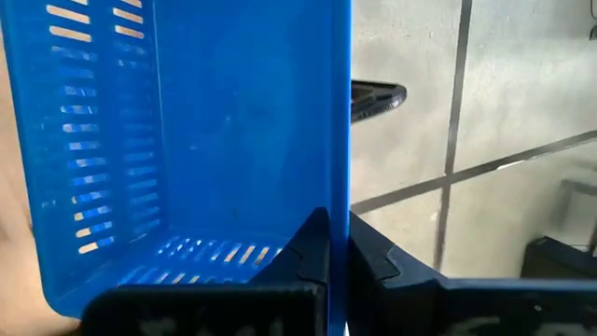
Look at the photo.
Could you estimate how far the spot at (406, 170) is from the camera?
A: 1.67 m B: 1.06 m
Answer: A
How far is the spot at (520, 234) from me, looking through this camera?
A: 2.56 m B: 5.29 m
Answer: A
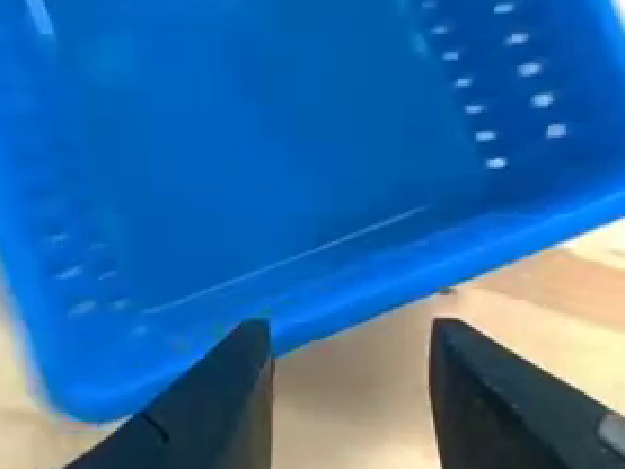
Could you estimate how far the spot at (520, 301) is from the camera?
A: 0.05 m B: 0.10 m C: 0.20 m D: 0.42 m
Answer: C
How far is the spot at (210, 282) from me, looking through this camera?
A: 0.19 m B: 0.57 m C: 0.11 m D: 0.33 m
Answer: A
